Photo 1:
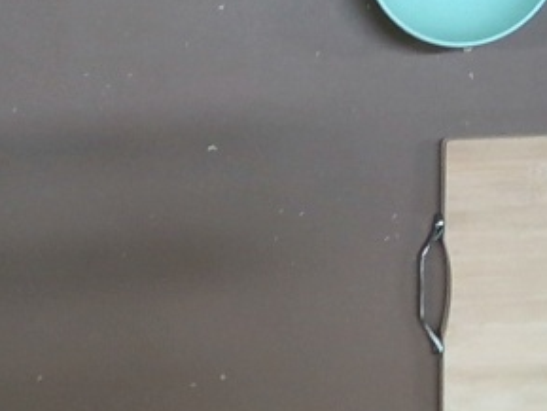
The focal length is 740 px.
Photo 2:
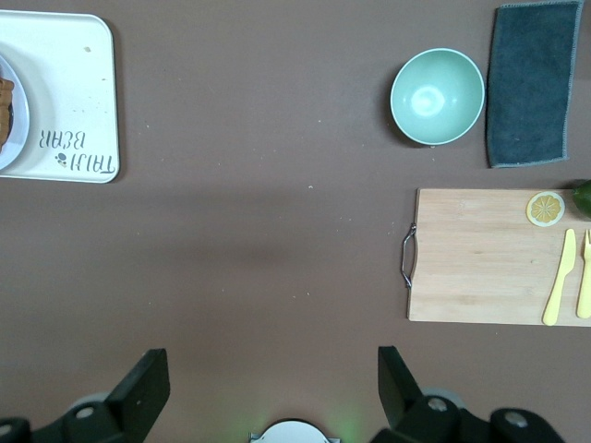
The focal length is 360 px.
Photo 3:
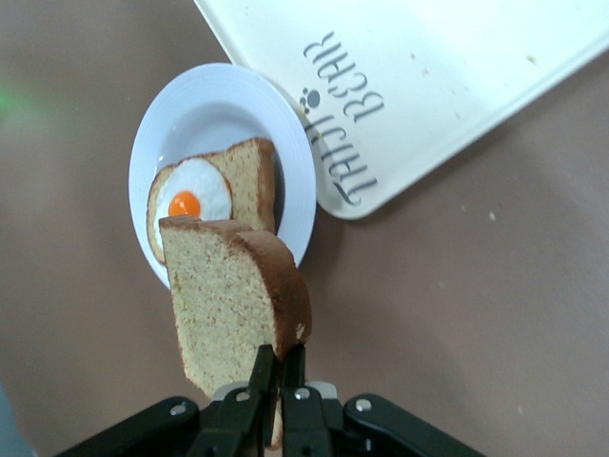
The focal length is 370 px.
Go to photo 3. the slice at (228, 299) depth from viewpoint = 169 mm
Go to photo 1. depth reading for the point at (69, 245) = 595 mm
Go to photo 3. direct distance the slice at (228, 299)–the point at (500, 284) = 188 mm
